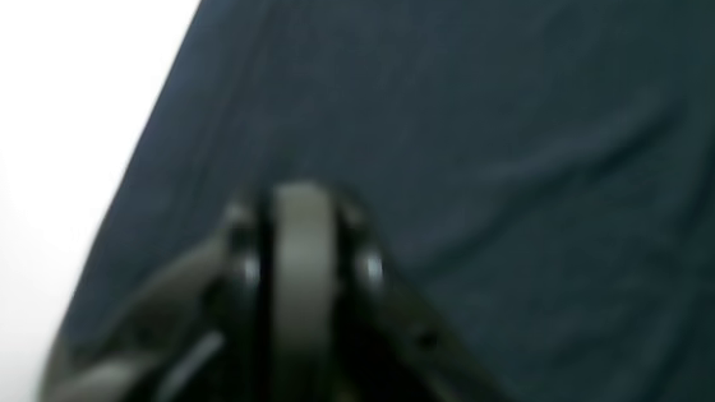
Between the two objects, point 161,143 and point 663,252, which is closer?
point 161,143

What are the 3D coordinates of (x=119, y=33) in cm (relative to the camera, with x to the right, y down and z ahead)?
(-6.6, -4.6, 19.3)

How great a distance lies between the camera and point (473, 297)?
22.4 centimetres

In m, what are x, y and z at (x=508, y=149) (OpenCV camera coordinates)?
(0.049, -0.016, 0.241)

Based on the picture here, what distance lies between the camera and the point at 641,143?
267mm

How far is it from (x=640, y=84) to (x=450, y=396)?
0.226m

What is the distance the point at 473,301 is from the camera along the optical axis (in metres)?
0.224

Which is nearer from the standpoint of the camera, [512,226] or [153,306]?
[153,306]

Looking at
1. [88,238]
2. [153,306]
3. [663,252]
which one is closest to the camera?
[153,306]

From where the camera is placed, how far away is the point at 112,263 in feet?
0.586

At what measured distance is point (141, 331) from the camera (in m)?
0.084

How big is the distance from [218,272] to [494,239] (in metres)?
0.152

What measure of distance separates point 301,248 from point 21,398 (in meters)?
0.108

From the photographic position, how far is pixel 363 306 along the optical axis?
94 millimetres

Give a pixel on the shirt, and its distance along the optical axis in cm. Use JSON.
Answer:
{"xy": [605, 141], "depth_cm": 26.0}

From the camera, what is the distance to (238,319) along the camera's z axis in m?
0.092

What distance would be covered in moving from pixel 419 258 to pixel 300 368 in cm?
12.6

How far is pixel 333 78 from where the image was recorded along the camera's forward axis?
21.8cm
